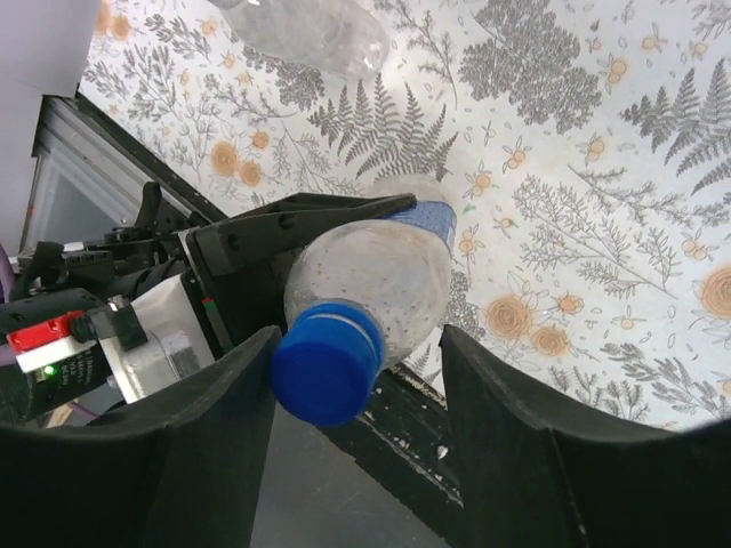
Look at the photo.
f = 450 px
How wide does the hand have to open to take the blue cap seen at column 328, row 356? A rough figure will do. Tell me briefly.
About 28 mm, judging by the image.
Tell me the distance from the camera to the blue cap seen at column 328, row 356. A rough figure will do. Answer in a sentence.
Its depth is about 121 mm.
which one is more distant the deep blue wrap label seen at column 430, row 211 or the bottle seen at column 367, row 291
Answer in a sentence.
That would be the deep blue wrap label.
